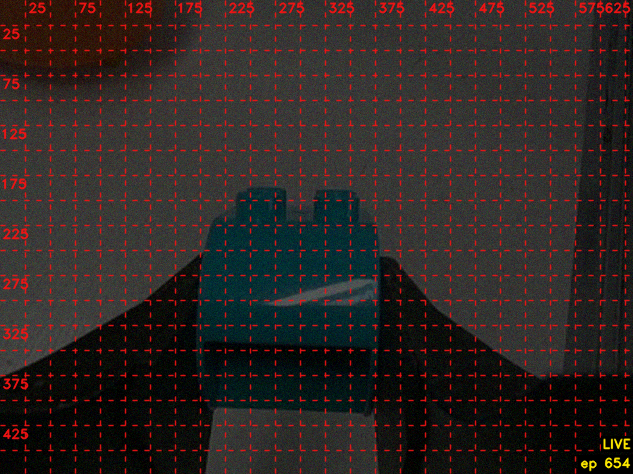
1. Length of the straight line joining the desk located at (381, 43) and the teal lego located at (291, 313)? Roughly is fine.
40 cm
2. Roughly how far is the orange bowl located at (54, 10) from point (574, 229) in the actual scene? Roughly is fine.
36 cm
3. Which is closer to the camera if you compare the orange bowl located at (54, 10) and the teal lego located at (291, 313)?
The teal lego
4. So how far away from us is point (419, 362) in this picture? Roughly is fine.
9 cm
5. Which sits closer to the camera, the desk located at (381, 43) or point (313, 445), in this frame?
Point (313, 445)
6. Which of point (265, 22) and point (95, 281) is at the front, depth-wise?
Point (95, 281)
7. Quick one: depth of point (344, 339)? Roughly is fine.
11 cm
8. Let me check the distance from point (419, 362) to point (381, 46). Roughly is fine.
43 cm
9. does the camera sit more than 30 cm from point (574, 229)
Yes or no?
Yes
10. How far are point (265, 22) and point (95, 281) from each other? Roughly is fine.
23 cm
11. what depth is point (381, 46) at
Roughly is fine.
48 cm
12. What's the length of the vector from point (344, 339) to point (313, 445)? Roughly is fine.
24 cm
